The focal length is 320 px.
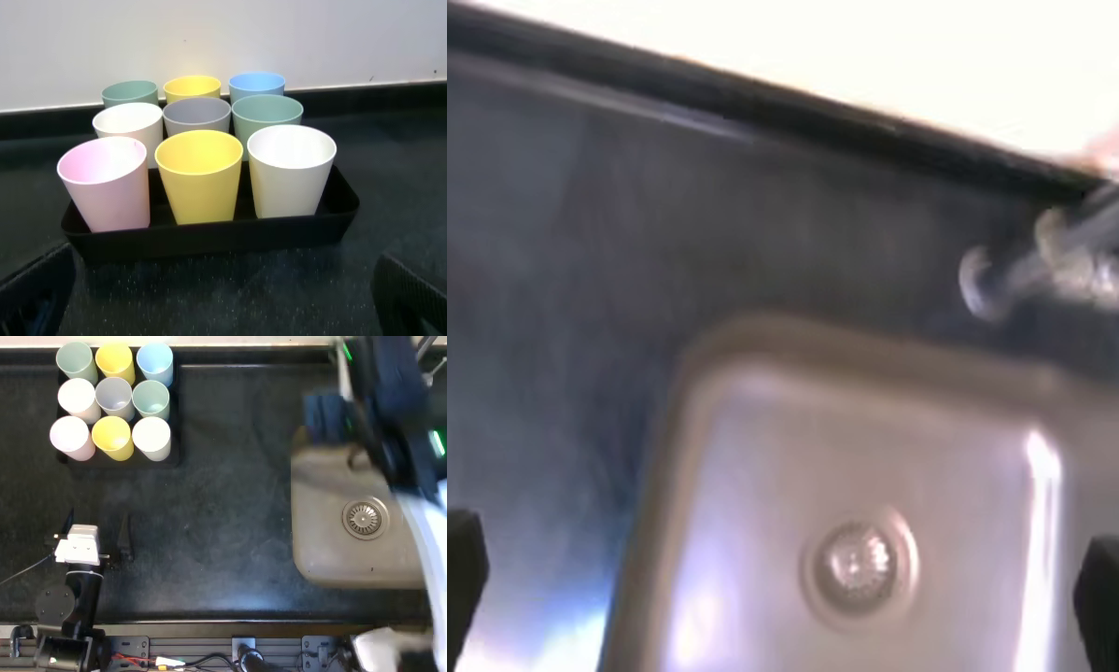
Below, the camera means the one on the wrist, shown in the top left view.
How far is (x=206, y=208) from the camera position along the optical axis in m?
0.261

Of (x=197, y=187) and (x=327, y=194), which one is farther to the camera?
(x=327, y=194)

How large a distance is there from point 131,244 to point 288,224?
133mm

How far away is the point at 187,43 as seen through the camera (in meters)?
0.438

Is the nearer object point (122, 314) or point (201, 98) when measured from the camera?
point (122, 314)

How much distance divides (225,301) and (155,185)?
140 mm

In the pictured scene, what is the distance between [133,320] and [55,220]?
15.7 cm

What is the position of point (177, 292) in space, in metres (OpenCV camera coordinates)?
(-0.037, 0.100, 0.249)

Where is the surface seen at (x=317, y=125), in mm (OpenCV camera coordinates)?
(143, -65, 489)

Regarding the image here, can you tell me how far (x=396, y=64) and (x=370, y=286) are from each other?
1.239 feet

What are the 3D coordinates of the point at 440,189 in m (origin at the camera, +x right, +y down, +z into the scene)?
(0.238, 0.024, 0.356)

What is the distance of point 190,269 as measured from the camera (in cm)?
26.8

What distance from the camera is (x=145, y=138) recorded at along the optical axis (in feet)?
1.075

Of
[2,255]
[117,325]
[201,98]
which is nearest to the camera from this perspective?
[117,325]

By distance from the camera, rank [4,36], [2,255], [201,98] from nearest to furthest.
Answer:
[2,255] → [201,98] → [4,36]

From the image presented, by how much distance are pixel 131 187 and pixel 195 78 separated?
0.234 metres

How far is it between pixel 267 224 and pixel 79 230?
16.7 centimetres

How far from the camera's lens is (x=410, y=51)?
485 millimetres

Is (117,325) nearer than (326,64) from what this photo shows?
Yes

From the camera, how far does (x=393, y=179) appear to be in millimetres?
373

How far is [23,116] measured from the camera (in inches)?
17.97

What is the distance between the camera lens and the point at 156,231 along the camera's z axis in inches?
10.00

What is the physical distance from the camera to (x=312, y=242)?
28.2 centimetres
